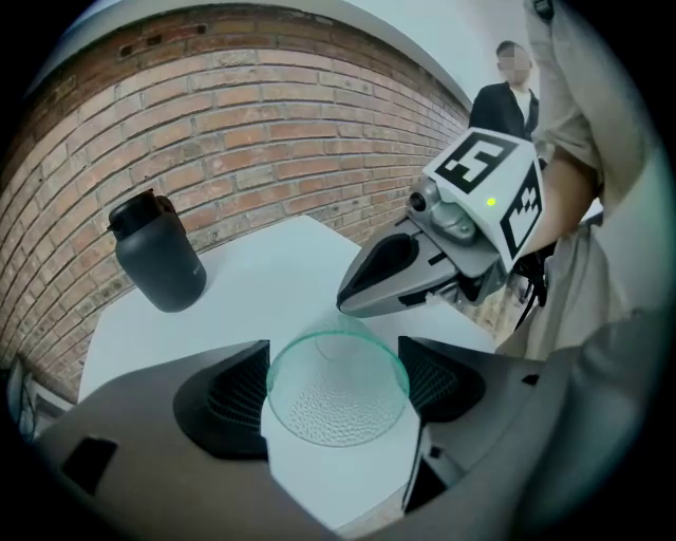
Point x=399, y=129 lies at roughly 0.580 metres from the camera.
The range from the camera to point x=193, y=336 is 0.199 metres.
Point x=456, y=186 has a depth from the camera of 0.087 metres.
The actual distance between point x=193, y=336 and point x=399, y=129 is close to 1.006 metres.
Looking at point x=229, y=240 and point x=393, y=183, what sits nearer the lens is point x=229, y=240.
